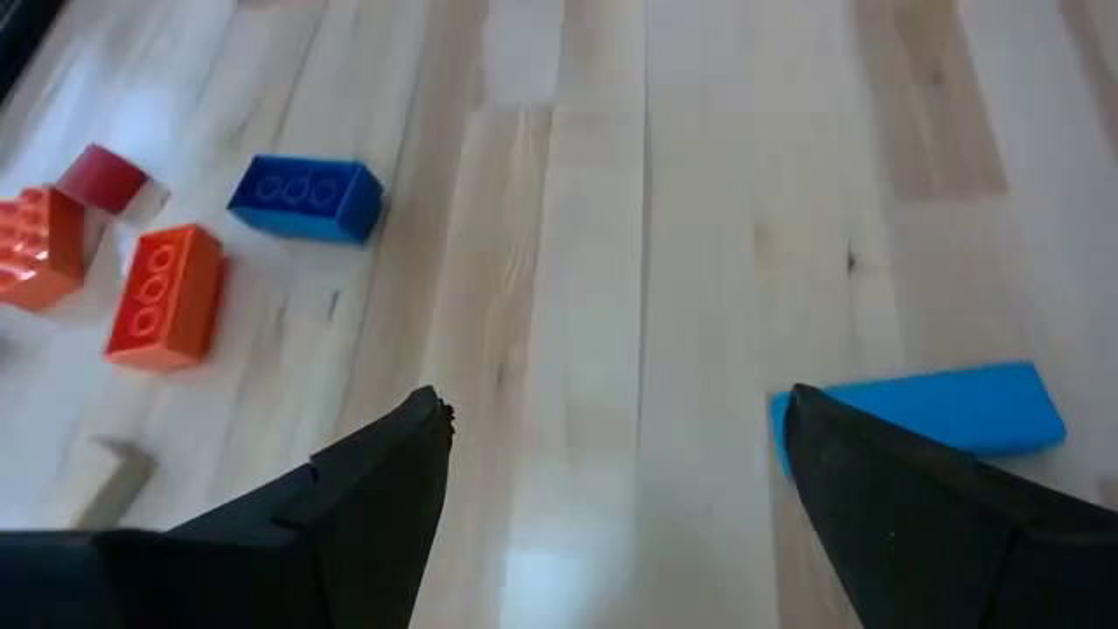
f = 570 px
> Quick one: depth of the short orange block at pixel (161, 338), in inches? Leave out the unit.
9.6
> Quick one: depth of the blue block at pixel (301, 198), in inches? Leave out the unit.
10.0
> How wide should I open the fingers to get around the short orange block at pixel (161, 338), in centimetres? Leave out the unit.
4.0
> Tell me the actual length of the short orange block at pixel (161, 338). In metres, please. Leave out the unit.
0.068
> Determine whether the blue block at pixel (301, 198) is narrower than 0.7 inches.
no
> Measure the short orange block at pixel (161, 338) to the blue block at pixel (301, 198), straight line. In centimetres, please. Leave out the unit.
8.5
